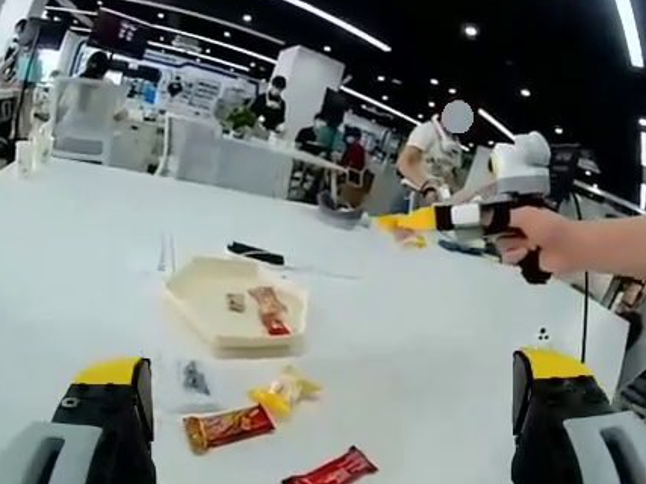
depth at the point at (x=271, y=34):
16.0 ft.
the point at (x=136, y=273)–the point at (x=106, y=89) distance:
6.5 ft.
range to the point at (x=472, y=460):
0.9 ft.
which farther the point at (x=136, y=273) vs the point at (x=106, y=89):
The point at (x=106, y=89).
